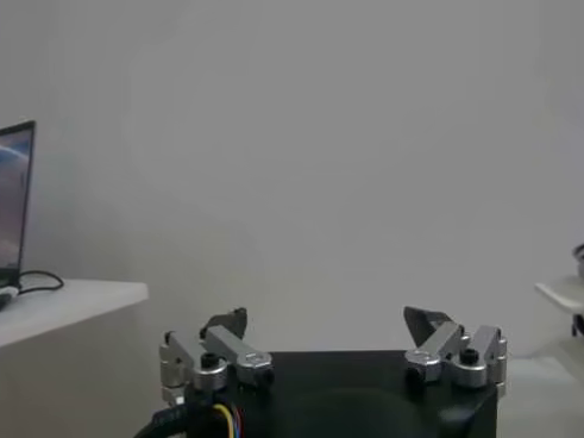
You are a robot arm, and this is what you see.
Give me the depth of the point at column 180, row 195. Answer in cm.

75

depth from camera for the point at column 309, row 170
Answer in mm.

699

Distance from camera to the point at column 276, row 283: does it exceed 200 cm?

No.

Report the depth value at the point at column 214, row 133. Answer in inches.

29

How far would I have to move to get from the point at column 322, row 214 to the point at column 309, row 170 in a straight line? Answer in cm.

8

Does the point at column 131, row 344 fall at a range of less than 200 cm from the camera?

Yes.

